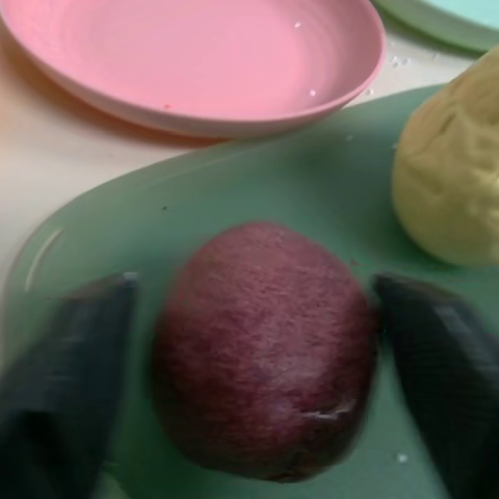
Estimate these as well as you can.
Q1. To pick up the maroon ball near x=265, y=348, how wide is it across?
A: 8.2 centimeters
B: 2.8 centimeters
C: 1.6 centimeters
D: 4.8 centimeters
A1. D

